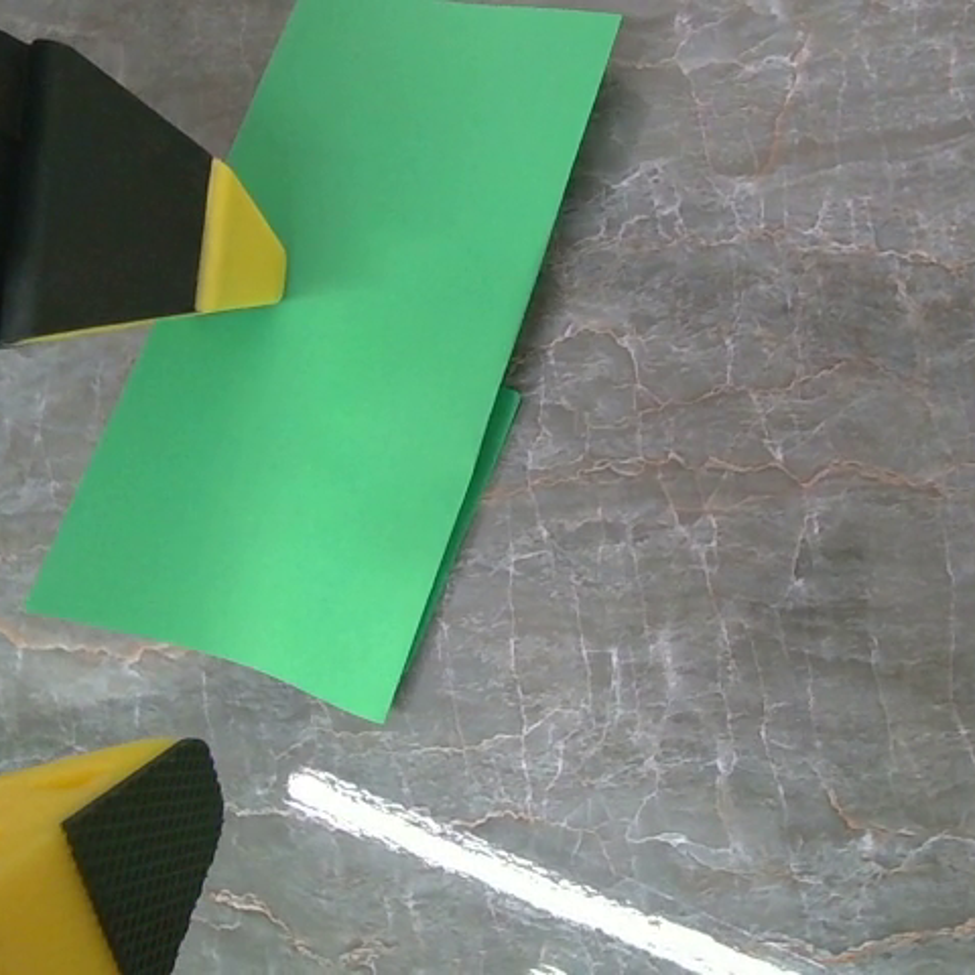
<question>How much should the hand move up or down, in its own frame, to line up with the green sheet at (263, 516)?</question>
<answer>1.1 in down</answer>
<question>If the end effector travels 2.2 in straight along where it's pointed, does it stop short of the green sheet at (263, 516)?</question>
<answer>Yes</answer>
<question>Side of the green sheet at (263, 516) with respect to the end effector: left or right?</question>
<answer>left</answer>
